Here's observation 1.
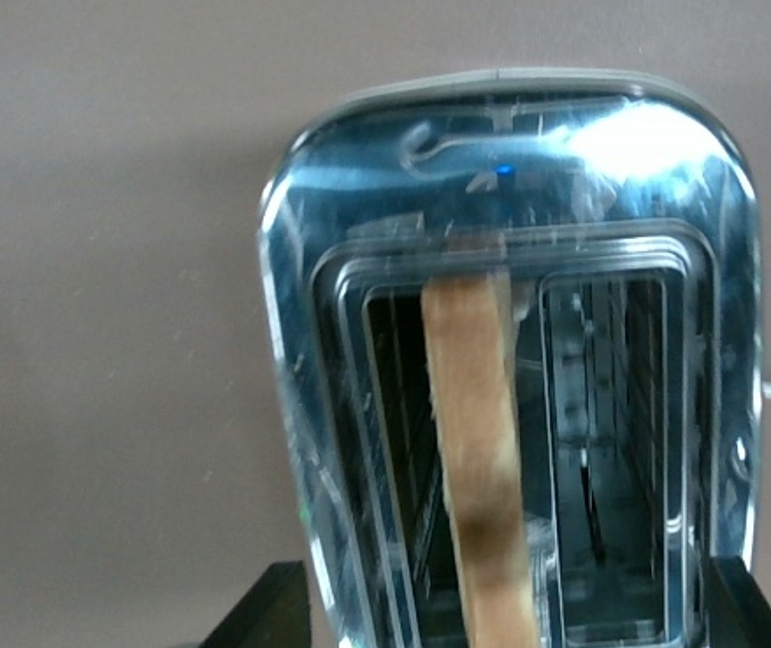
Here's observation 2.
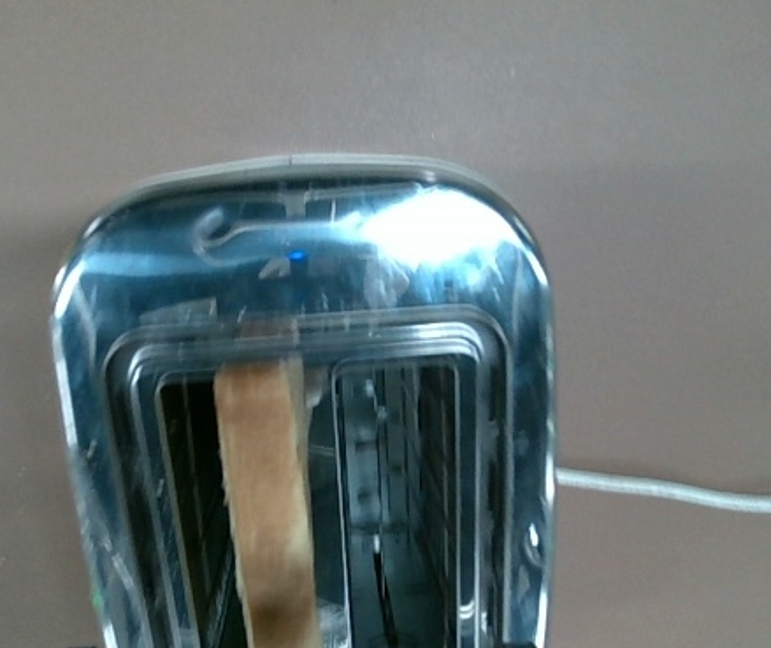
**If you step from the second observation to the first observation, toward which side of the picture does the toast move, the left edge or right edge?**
Right edge.

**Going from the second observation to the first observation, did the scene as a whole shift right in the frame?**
Yes.

